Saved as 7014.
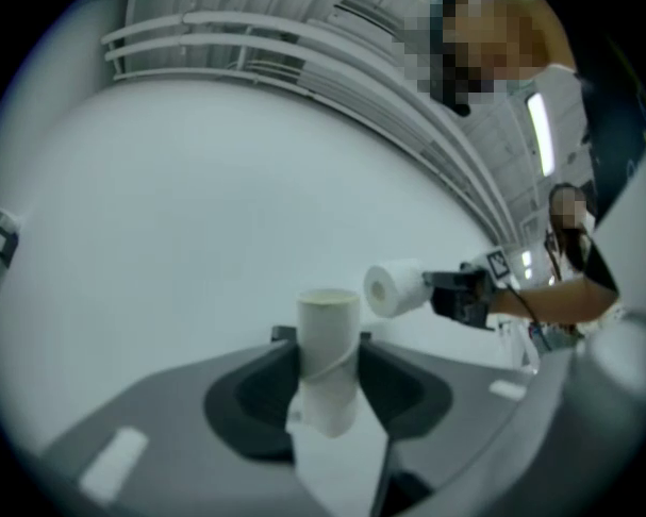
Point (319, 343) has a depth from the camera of 8 cm.
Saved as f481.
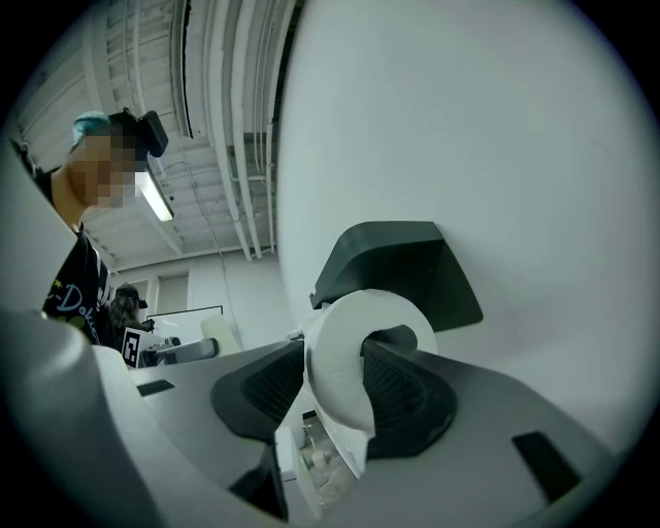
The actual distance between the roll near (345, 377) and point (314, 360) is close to 3 cm.
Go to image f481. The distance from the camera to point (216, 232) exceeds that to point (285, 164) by 121 cm.
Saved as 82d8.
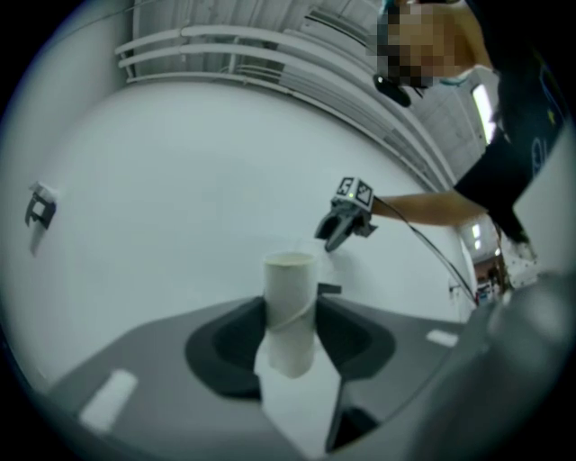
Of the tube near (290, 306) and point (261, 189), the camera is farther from point (261, 189).
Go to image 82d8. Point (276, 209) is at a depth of 43 cm.
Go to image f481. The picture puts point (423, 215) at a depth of 15 cm.
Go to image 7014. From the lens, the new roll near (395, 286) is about 26 cm away.
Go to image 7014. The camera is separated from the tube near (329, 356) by 8 cm.
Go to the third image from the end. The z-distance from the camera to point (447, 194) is 144 cm.
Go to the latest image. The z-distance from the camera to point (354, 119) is 109 cm.
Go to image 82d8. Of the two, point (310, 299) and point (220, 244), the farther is point (220, 244).
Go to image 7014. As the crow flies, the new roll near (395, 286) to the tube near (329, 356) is 21 cm.
